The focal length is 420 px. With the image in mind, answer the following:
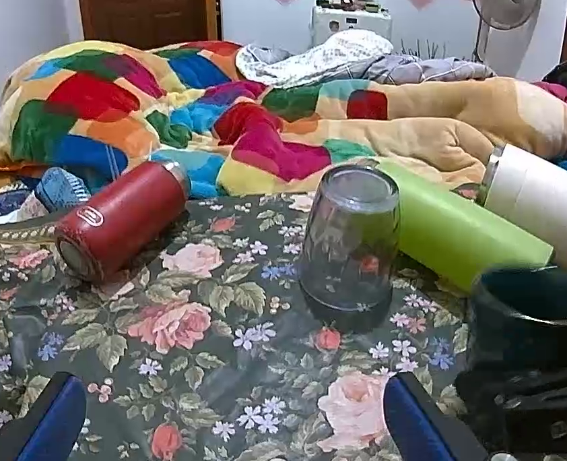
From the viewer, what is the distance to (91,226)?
279 millimetres

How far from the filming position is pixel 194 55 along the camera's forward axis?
38.67 inches

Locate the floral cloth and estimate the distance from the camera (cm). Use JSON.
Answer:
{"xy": [166, 371], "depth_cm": 24.5}

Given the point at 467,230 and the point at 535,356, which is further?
the point at 467,230

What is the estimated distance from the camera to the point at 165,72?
89.2cm

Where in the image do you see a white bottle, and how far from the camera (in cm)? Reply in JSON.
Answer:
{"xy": [554, 205], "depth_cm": 29.4}

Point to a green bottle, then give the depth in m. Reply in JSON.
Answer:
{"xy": [462, 226], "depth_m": 0.283}

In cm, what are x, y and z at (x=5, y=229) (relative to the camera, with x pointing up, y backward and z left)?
(1.0, -52.6, 41.9)

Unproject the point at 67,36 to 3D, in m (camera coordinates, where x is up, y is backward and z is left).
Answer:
(1.340, -2.282, 1.394)

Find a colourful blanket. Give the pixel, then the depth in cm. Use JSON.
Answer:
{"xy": [234, 107], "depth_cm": 73.5}

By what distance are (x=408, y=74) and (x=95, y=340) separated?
797 mm

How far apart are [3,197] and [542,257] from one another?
2.505 ft

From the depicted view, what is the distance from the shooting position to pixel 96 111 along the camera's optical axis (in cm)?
64.0

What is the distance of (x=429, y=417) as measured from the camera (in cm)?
8.6

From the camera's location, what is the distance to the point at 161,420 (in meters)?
0.216

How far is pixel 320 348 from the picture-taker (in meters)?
0.262

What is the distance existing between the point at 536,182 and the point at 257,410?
0.284m

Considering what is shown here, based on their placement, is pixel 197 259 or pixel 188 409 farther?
pixel 197 259

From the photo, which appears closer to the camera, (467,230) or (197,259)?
(467,230)

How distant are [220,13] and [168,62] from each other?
47.93 inches

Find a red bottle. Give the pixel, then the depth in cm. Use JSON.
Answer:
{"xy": [119, 218], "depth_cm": 29.7}

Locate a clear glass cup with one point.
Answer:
(347,242)

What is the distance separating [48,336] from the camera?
10.24 inches
